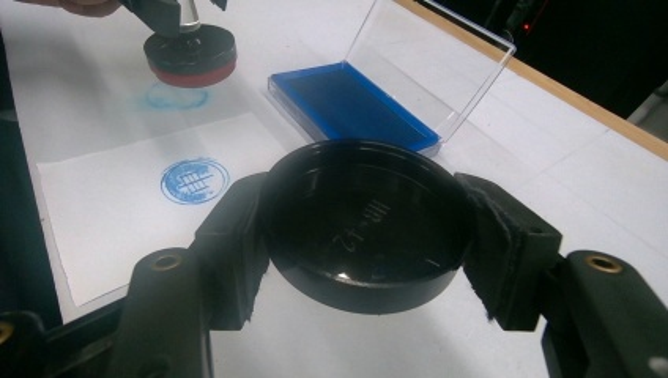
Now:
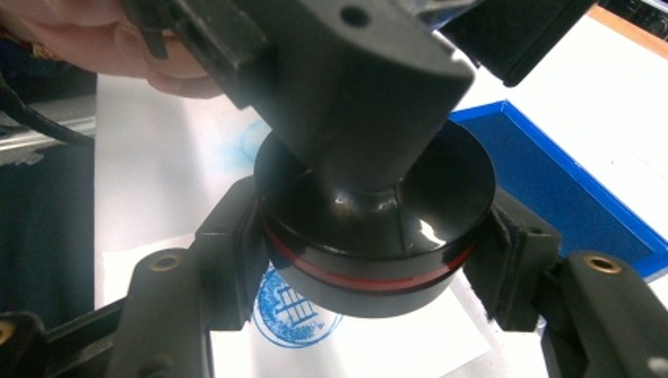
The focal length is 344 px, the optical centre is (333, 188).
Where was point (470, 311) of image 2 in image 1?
hidden
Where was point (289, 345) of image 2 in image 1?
[188, 203]
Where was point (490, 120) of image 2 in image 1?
[333, 74]
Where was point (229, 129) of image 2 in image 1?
[135, 88]
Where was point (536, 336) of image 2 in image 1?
hidden
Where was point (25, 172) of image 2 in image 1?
out of view
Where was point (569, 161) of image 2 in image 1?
[382, 94]
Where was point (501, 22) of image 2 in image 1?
out of view
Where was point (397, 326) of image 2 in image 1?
hidden
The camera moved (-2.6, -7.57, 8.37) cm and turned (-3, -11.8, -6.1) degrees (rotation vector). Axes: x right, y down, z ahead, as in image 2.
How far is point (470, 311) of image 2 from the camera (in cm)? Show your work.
In image 1: hidden, so can't triangulate
Depth by eye ≈ 15.9 cm
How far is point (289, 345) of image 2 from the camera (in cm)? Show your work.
In image 1: (188, 203)
Lens distortion: small
With the camera's turn undone = (188, 203) rotated by (3, 11.8, 6.1) degrees = (266, 174)
Disparity in y = 174 − 345 = -171 px
Pixels from centre = 174 − 188 = -14 px
Depth = (focal length × move down − pixels from centre × move ahead) / disparity = (344 × (-7.57) − (-14) × 8.37) / (-171) = (-2604.08 − (-117.18)) / (-171) = -2486.9 / (-171) = 14.5 cm
